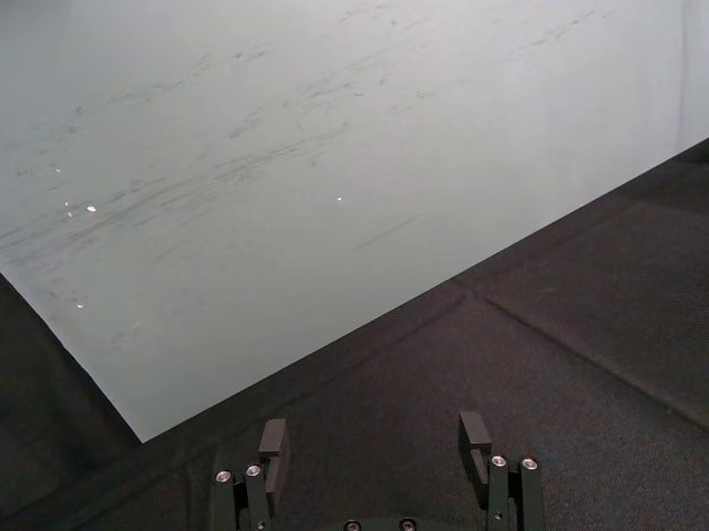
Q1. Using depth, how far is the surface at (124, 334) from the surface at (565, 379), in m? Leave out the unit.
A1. 0.623

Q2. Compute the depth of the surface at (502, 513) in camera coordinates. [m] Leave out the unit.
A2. 0.126

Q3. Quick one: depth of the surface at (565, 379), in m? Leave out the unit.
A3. 0.370

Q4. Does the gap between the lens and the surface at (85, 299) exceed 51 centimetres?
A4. yes

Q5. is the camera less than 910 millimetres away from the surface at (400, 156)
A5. yes

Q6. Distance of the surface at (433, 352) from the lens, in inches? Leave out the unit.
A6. 19.5

